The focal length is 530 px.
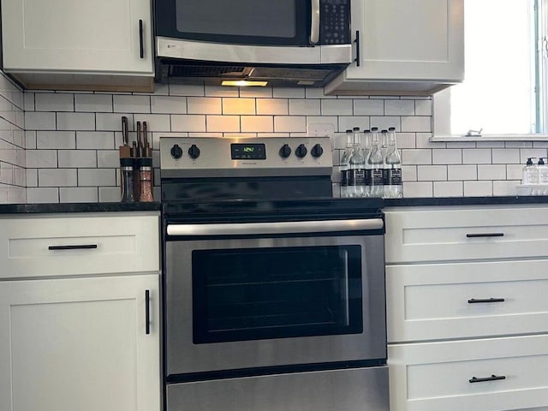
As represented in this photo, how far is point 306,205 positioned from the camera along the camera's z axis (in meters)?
1.81

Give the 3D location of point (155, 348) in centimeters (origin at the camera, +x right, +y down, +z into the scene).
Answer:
(-39, 47, 173)

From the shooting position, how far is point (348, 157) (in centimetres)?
240

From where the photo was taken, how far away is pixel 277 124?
2445mm

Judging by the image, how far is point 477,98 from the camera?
2734mm

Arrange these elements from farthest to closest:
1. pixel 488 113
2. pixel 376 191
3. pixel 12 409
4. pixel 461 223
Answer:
pixel 488 113, pixel 376 191, pixel 461 223, pixel 12 409

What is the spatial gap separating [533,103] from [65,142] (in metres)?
2.34

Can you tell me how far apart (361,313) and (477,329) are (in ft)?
1.49

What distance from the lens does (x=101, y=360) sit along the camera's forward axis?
170 cm

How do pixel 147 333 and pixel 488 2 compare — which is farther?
pixel 488 2

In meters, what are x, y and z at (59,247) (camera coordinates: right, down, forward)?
(-0.67, 0.13, 1.66)

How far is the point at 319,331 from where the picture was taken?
1830 mm

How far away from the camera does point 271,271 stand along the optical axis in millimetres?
1812

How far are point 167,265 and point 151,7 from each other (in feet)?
3.26

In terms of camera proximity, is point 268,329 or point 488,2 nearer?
point 268,329

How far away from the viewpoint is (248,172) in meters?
2.25

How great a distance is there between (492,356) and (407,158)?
3.24 feet

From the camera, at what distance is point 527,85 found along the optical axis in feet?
9.18

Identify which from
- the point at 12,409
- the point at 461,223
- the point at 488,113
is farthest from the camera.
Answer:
the point at 488,113

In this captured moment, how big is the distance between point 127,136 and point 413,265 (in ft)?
4.21

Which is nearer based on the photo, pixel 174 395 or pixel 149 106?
pixel 174 395

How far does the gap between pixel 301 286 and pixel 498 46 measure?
180cm

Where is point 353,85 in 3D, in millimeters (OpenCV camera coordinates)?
(344, -523, 2303)
